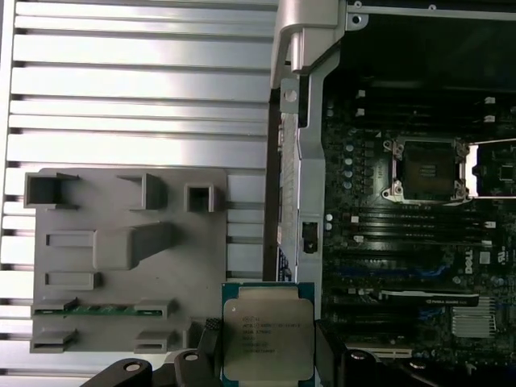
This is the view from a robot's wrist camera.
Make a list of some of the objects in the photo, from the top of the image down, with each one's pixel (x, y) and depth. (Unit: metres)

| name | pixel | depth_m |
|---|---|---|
| computer motherboard | [419, 255] | 0.351 |
| silver heat sink | [479, 321] | 0.345 |

